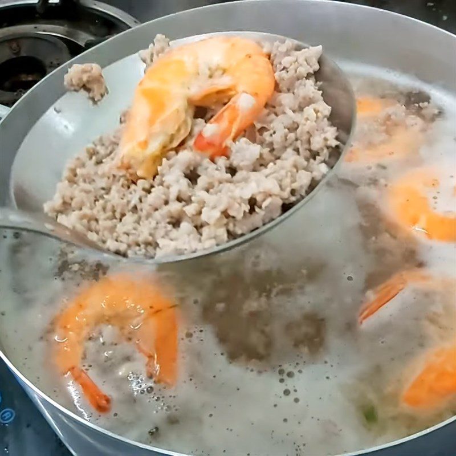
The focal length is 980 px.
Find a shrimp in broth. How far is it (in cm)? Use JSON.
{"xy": [129, 320], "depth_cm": 38.6}
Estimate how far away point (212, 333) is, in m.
0.382
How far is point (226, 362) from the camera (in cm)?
37.3
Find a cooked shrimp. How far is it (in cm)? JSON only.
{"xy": [191, 90], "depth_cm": 39.3}
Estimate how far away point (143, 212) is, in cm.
37.0
